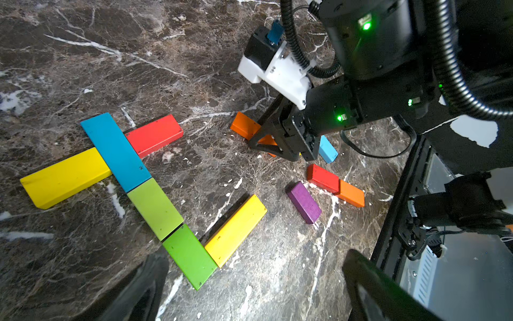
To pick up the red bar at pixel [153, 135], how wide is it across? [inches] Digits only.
1.3
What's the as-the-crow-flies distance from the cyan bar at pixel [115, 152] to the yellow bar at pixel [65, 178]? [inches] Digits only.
1.8
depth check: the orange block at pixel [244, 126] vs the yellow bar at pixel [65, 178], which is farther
orange block
